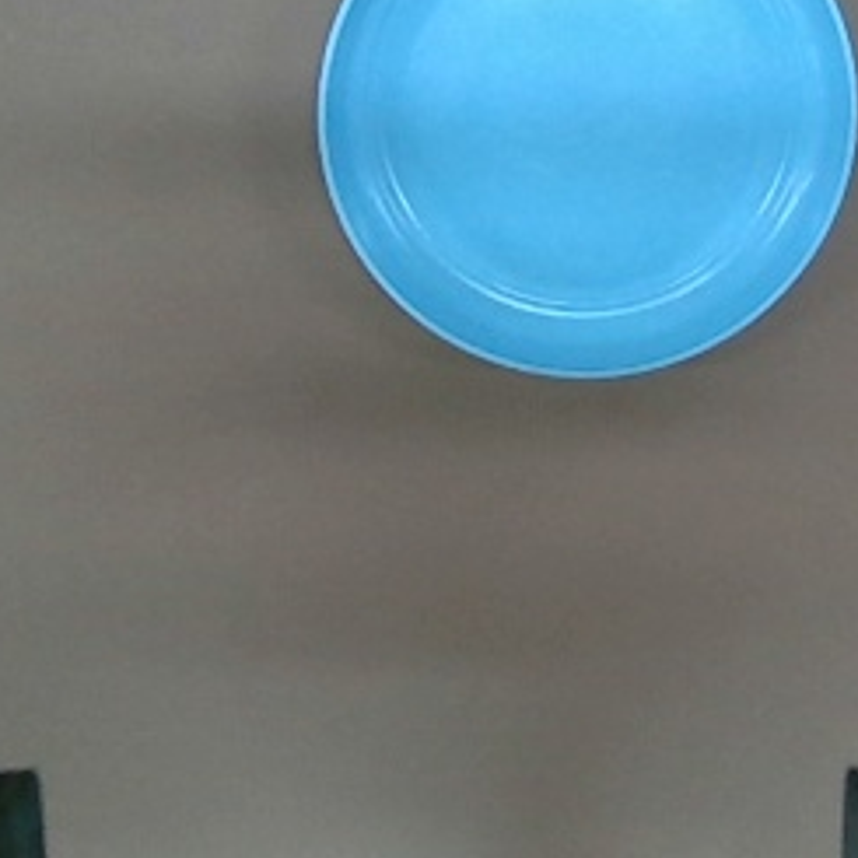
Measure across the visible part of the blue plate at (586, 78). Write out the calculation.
Actual size ≈ 19.7 cm
Edge pixels: (320, 112), (856, 112)
Apparent size = 856 - 320 = 536 px
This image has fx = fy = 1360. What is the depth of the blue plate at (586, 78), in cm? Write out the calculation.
Depth = focal length * actual size / apparent size = 1360 * 19.7 / 536 = 50.0 cm
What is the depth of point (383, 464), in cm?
56.2
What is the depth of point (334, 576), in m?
0.578
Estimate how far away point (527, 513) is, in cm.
56.9
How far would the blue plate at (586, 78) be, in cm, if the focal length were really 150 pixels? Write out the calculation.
Depth = focal length * actual size / apparent size = 150 * 19.7 / 536 = 5.5 cm
